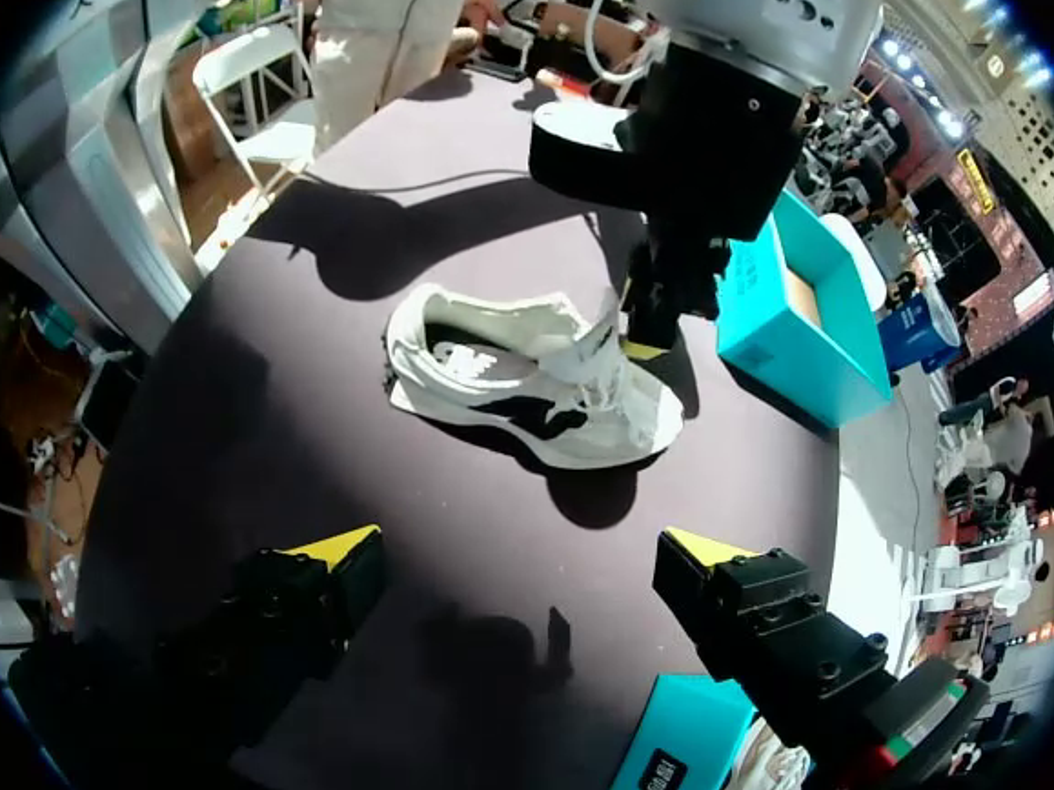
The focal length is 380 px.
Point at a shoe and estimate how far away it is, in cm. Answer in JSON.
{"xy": [588, 403], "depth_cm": 30.5}
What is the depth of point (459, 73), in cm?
62.2
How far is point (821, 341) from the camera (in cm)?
37.1
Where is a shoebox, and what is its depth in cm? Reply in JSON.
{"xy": [798, 328], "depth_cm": 37.5}
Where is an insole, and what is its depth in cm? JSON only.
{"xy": [474, 357], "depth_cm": 33.8}
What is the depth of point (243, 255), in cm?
35.0
